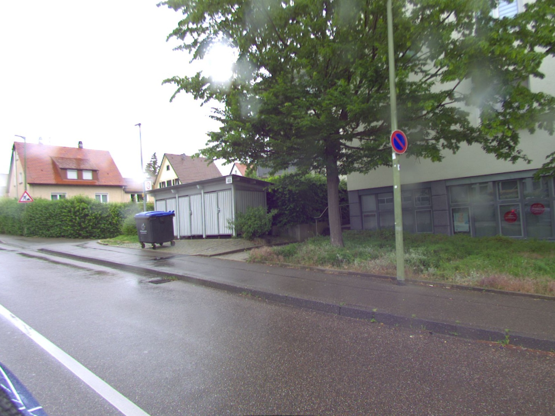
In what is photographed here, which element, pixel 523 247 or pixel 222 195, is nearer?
pixel 523 247

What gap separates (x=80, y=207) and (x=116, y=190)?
2482 cm

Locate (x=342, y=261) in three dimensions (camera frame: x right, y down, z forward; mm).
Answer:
(1422, 1144, 7544)

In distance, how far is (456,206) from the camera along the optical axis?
1120cm

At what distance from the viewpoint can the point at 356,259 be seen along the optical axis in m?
7.63

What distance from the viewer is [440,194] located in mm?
11366

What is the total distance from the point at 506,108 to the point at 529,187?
4915 millimetres

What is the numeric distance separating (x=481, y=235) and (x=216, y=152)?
7.98 meters

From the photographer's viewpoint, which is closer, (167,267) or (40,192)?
(167,267)

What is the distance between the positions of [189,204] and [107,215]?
10784mm

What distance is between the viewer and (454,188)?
11.4 m

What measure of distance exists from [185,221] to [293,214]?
180 inches

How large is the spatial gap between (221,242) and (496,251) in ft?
27.5

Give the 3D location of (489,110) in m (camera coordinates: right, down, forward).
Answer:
(3.79, -1.70, 6.15)

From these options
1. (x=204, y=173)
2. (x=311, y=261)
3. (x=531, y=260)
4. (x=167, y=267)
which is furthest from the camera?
(x=204, y=173)

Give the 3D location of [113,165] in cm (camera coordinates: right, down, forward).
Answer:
(-2197, -557, 4669)

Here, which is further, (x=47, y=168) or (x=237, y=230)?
(x=47, y=168)

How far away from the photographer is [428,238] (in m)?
10.3

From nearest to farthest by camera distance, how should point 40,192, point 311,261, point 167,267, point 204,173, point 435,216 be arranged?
point 311,261, point 435,216, point 167,267, point 40,192, point 204,173

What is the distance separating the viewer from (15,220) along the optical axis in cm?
2194

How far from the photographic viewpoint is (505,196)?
10462 mm

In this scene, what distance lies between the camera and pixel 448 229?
37.0 feet

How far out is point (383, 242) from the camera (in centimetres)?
952
